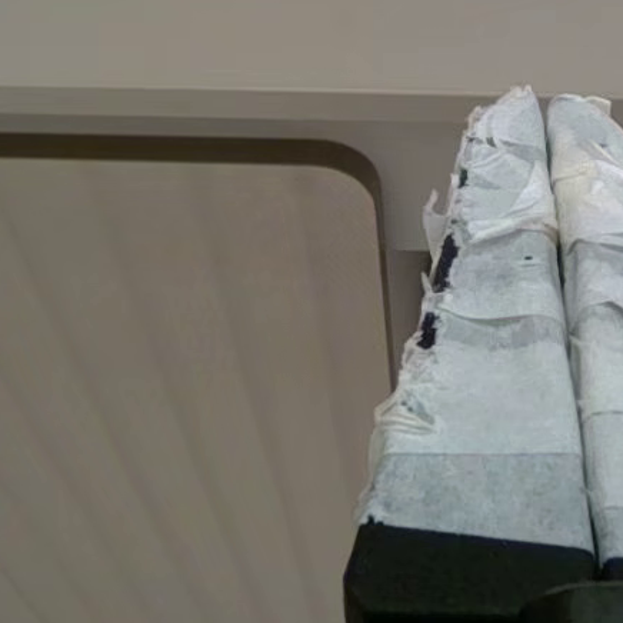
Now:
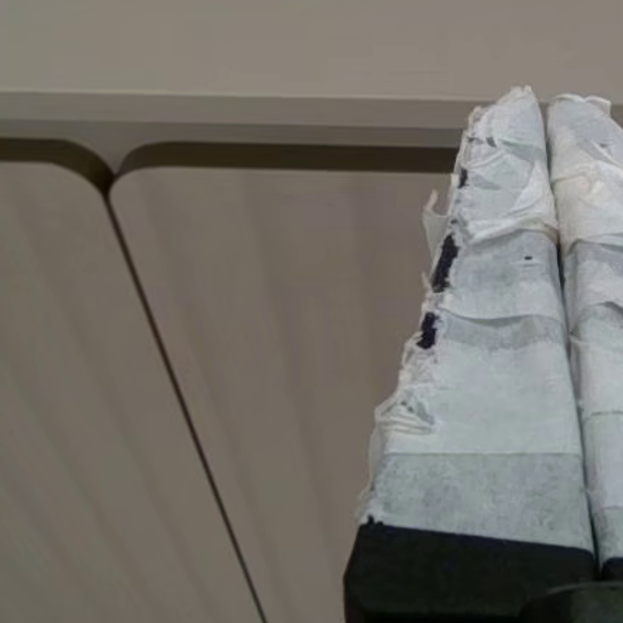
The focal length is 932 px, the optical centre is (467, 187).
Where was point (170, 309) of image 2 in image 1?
out of view
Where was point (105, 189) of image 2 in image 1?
out of view
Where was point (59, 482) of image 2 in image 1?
out of view
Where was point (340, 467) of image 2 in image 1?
out of view
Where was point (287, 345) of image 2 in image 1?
out of view
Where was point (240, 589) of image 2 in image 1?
out of view
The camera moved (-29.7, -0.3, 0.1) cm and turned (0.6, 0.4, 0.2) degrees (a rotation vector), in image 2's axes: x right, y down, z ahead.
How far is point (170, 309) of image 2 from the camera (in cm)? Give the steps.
Match in image 1: out of view, so can't triangulate
Estimated depth ≈ 44.6 cm
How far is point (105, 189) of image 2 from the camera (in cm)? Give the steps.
Match in image 1: out of view, so can't triangulate
Estimated depth ≈ 39.6 cm
